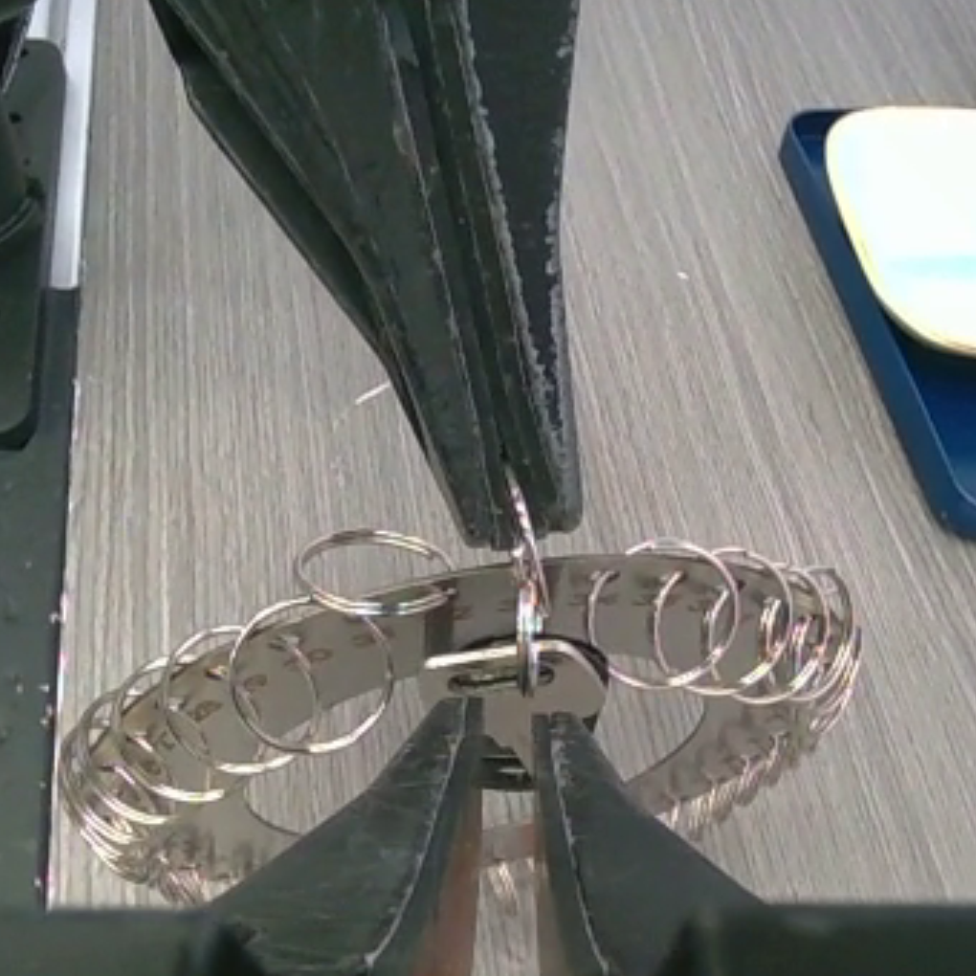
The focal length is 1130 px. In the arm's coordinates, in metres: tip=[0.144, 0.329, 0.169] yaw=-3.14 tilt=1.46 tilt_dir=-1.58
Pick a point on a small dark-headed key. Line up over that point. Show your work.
Small dark-headed key: at (512, 670)
Spot straight below the gripper: (488, 793)
Gap right in the picture ≈ 0.001 m
Gap up in the picture ≈ 0.012 m
Picture right, in the arm's axes = (cos(yaw), sin(yaw)) = (cos(-3.14), sin(-3.14)) = (-1.000, -0.002)
Picture up, in the arm's axes = (-sin(yaw), cos(yaw)) = (0.002, -1.000)
Move = gap right × picture right + gap up × picture up = 0.001 × (-1.000, -0.002) + 0.012 × (0.002, -1.000) = (-0.001, -0.012) m
New position = tip + move = (0.144, 0.329) + (-0.001, -0.012) = (0.143, 0.317) m
Distance to move = √((-0.001)² + (-0.012)²) = 0.012 m
Lined up before the move (within 0.02 m)? 0.012 < 0.02, so yes
